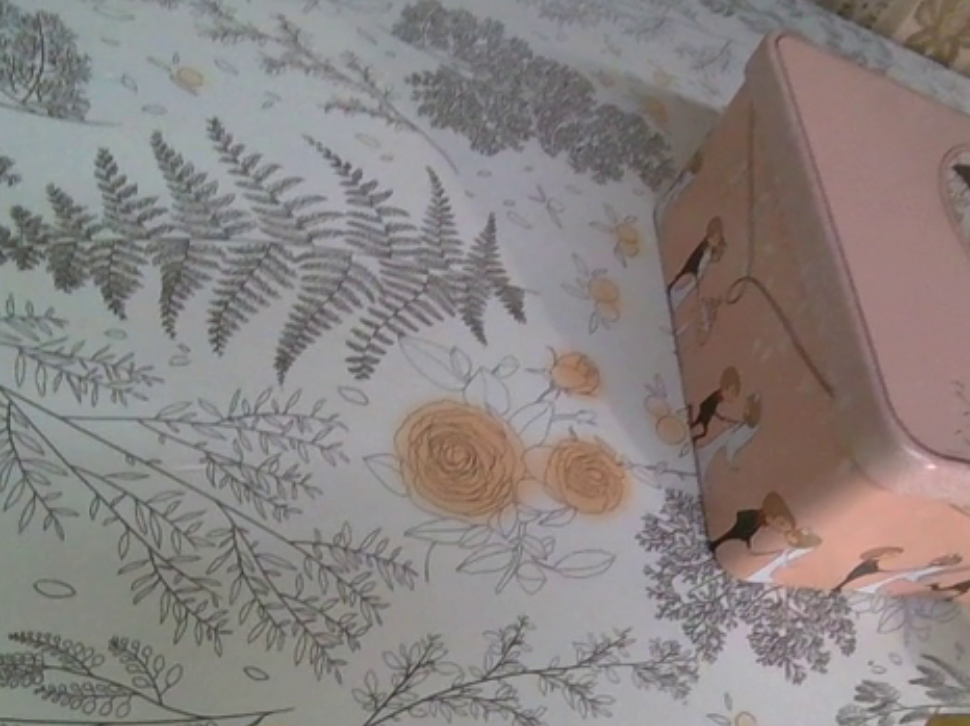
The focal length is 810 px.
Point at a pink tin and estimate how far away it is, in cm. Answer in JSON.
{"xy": [921, 342], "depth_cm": 22.6}
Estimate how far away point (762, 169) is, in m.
0.268
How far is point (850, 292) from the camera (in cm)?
22.2
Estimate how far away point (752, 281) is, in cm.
26.4
